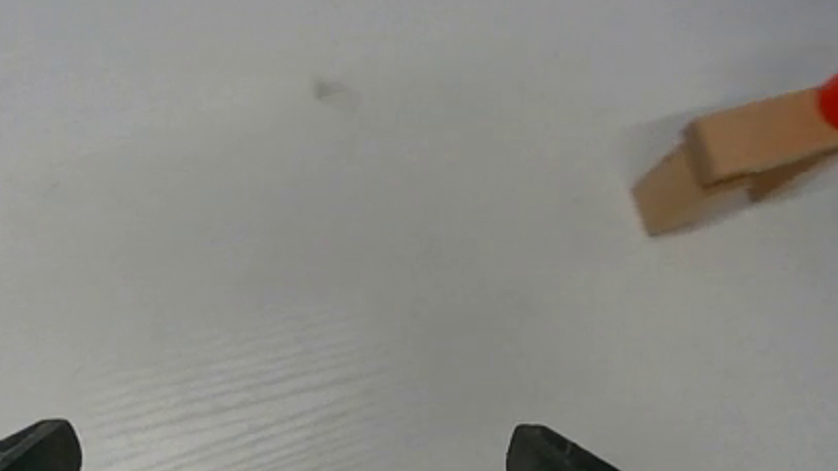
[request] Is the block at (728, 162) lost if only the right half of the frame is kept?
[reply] no
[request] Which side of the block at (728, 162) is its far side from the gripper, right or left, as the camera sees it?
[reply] right
